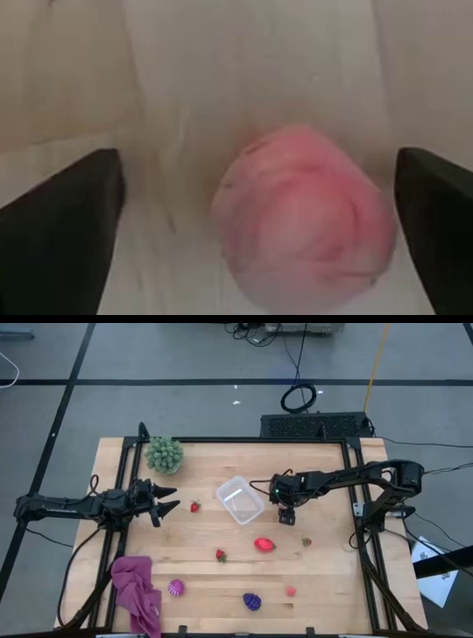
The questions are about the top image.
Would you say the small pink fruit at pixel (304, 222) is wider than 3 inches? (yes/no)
no
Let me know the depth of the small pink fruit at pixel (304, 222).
~9.0 centimeters
